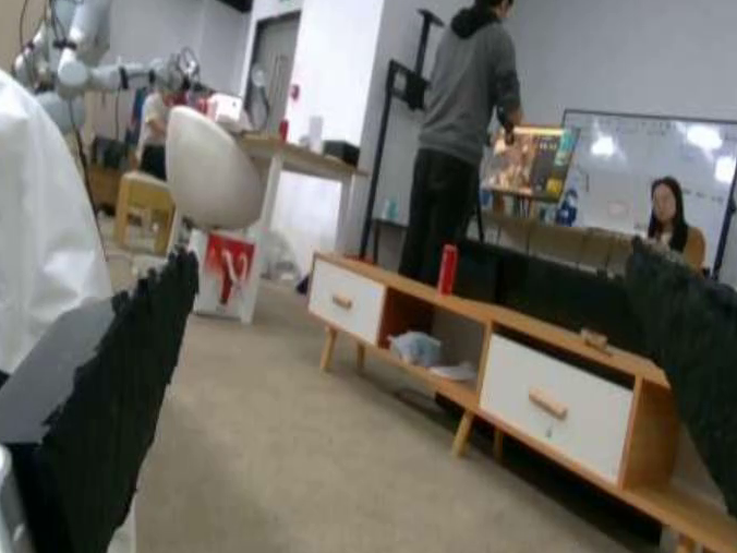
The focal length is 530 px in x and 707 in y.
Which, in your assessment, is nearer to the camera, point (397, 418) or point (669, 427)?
point (669, 427)

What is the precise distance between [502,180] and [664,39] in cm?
215.3

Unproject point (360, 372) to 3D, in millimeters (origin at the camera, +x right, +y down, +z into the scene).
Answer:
(-30, 325, 2411)

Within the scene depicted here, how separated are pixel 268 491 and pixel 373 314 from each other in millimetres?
868

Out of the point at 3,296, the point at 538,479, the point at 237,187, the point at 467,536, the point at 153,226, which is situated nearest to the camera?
the point at 3,296

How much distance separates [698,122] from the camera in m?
3.869

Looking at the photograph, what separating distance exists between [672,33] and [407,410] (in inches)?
144.33

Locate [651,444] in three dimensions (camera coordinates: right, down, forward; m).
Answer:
(0.712, 0.316, 1.313)

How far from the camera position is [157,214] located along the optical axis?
393.5 centimetres

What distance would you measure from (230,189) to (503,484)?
78.45 inches

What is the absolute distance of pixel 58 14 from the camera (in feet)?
7.092

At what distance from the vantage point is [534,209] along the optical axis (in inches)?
121.03

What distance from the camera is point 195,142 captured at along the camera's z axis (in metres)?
2.889

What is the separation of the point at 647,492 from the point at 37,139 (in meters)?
1.353

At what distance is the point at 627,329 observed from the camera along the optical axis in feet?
5.166

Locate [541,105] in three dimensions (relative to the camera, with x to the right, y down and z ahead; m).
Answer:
(1.685, -1.247, 5.078)

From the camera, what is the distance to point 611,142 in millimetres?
4350

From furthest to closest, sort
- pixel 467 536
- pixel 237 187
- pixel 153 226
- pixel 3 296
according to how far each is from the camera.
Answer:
pixel 153 226
pixel 237 187
pixel 467 536
pixel 3 296

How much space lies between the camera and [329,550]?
1045 mm

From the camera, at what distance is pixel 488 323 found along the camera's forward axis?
63.99 inches

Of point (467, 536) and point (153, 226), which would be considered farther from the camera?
point (153, 226)

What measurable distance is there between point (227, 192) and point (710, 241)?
3.334 meters

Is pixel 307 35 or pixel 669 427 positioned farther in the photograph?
pixel 307 35
